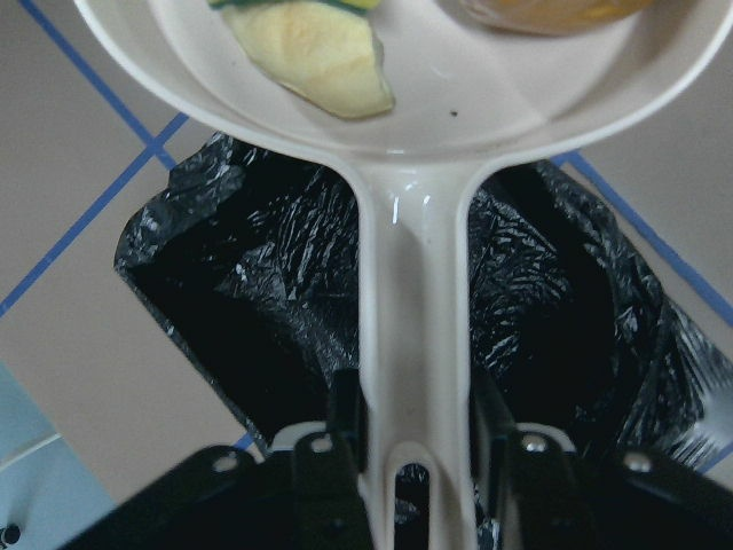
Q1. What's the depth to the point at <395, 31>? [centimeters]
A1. 19.4

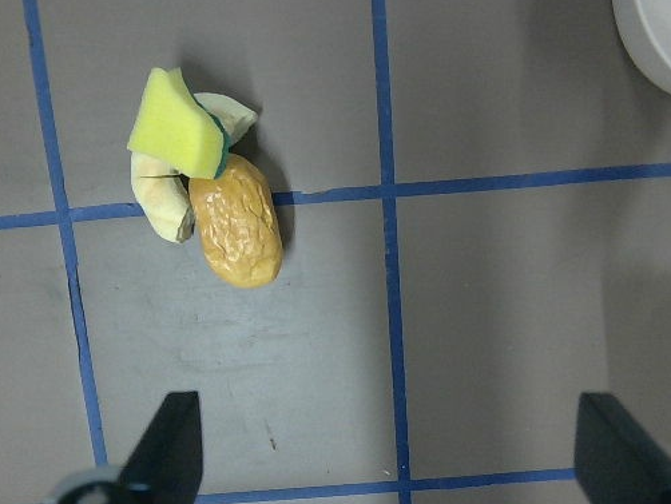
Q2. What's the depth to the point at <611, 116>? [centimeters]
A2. 44.1

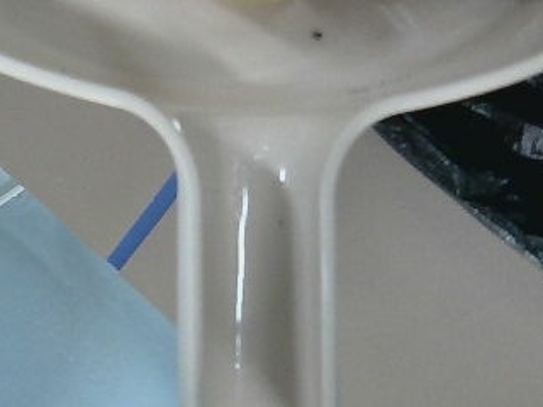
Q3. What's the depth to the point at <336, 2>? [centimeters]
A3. 19.9

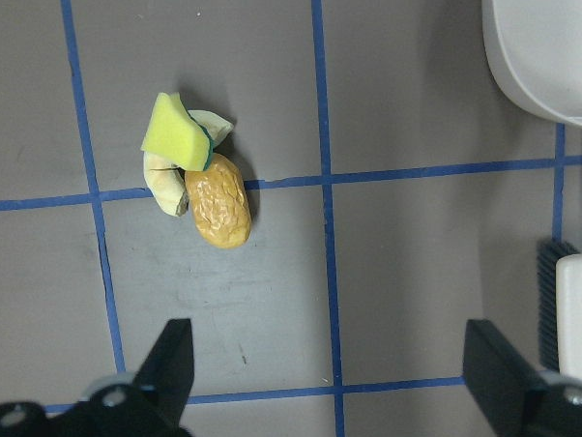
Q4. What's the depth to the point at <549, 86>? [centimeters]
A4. 44.3

